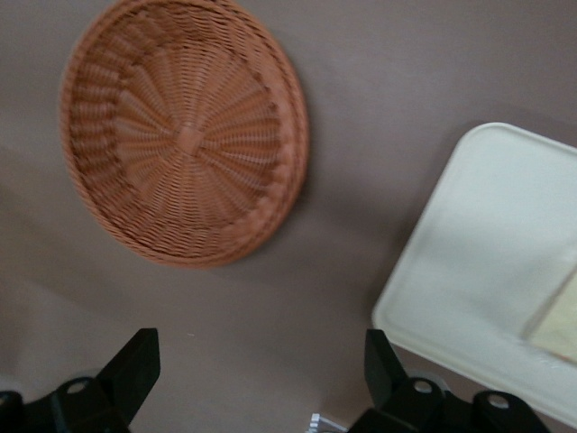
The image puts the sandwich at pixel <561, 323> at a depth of 37 centimetres.
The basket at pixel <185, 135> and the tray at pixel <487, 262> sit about 37 centimetres from each other.
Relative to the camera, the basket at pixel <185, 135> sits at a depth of 42 centimetres.
